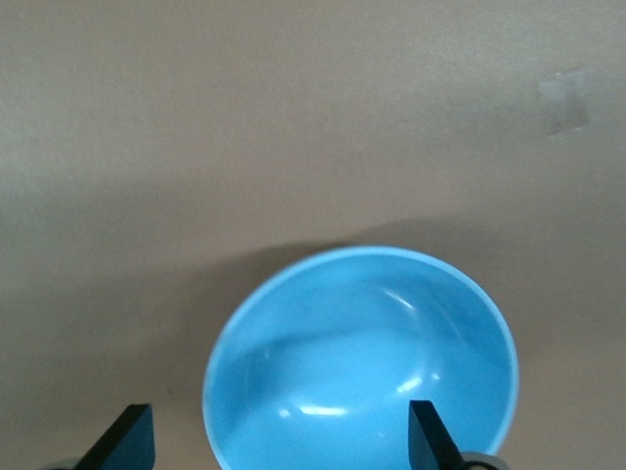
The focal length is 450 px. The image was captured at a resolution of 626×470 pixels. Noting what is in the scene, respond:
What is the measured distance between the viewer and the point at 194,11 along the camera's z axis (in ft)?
0.656

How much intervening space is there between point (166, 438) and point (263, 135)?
6.65 inches

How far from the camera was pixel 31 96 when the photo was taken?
0.200 metres

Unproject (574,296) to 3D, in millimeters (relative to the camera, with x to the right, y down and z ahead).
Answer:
(145, 34, 248)

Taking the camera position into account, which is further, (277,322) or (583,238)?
(583,238)

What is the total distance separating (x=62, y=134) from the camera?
20.4 centimetres

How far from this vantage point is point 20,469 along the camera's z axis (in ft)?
0.769

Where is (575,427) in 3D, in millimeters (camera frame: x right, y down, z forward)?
(158, 116, 266)

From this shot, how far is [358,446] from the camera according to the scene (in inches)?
8.95

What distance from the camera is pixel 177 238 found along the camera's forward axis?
219mm

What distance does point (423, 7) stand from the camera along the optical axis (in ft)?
0.688

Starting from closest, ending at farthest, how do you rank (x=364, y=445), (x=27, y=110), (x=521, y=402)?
(x=27, y=110)
(x=364, y=445)
(x=521, y=402)

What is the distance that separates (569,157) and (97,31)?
0.772 feet

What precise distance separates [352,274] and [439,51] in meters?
0.114

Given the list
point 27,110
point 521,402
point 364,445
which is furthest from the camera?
point 521,402

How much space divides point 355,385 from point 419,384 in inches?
1.29

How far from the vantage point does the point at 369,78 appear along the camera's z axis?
0.214 m

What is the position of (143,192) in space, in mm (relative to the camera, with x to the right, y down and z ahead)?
(-81, -20, 213)

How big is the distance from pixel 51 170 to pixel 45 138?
1.4 cm

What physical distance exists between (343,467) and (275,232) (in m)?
0.121

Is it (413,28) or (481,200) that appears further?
(481,200)

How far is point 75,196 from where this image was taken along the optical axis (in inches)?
8.28

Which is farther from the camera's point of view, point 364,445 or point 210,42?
point 364,445
